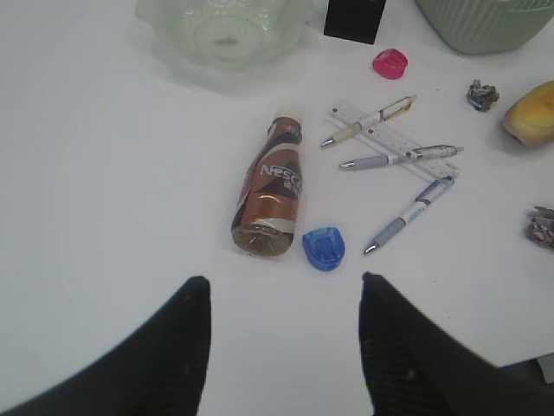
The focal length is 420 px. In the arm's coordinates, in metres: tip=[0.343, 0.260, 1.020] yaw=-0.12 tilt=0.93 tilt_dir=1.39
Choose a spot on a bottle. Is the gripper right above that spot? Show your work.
Bottle: pixel (273, 195)
Going straight down, the gripper lands at: (250, 406)
Gap right in the image ≈ 0.010 m
Gap up in the image ≈ 0.164 m
Image right, in the arm's axes = (cos(yaw), sin(yaw)) = (cos(-0.12), sin(-0.12)) = (0.993, -0.120)
Image up, in the arm's axes = (-sin(yaw), cos(yaw)) = (0.120, 0.993)
Move = gap right × image right + gap up × image up = 0.010 × (0.993, -0.120) + 0.164 × (0.120, 0.993) = (0.030, 0.162) m
Target = tip + move = (0.343, 0.260) + (0.030, 0.162) = (0.373, 0.422) m
Distance to move = √(0.030² + 0.162²) = 0.165 m
Lined up (within 0.02 m)? 0.165 ≥ 0.02, so no
